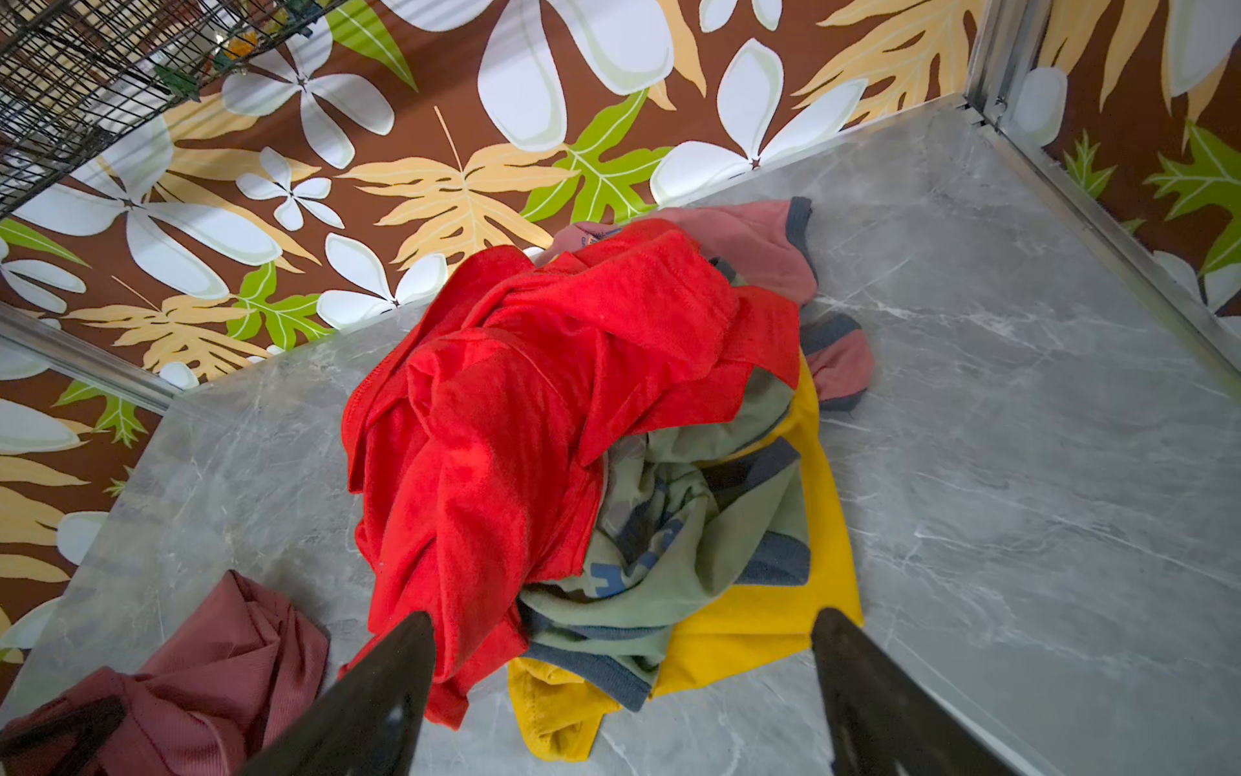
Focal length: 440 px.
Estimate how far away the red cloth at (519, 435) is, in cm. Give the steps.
True size ≈ 21.7 cm
Endpoints: (376, 581), (698, 254)
Size in pixels = √((698 − 376)² + (581 − 254)²) = 459 px
Depth = focal length × true size ÷ size in pixels = 440 × 21.7 ÷ 459 = 20.8 cm
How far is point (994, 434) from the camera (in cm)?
26.6
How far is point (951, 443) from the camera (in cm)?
27.2
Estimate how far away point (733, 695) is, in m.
0.251
